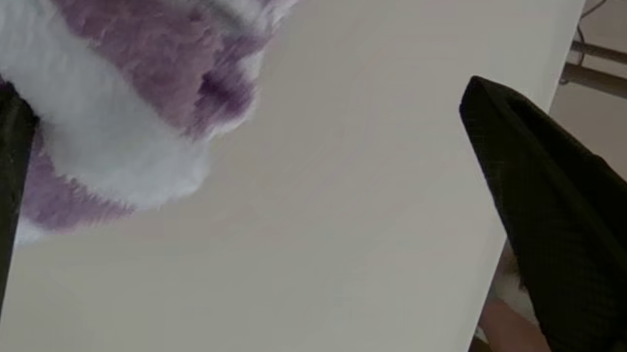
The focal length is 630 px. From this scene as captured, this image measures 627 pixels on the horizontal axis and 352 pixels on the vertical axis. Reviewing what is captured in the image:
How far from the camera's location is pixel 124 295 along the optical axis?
22.2cm

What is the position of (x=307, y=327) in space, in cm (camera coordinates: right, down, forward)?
(-0.4, 6.5, 27.8)

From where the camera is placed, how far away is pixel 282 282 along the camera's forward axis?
0.854ft

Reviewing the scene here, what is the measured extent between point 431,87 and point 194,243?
113 millimetres

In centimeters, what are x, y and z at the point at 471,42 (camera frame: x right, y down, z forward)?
(6.3, -5.5, 26.2)

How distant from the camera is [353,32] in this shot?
230 millimetres

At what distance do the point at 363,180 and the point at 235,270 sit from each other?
63mm

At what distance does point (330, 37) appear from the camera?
0.226 m

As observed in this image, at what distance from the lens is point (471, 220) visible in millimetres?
308

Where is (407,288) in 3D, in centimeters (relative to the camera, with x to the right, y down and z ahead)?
(4.1, 5.1, 30.2)

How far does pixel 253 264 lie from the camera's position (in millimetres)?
248

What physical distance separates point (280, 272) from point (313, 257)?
16 mm

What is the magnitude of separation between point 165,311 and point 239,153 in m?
0.067

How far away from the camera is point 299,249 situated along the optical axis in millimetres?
258

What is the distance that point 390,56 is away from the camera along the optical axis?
0.243m

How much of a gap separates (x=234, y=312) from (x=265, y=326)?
1.8 centimetres

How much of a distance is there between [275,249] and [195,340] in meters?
0.048

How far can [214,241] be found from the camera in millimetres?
234
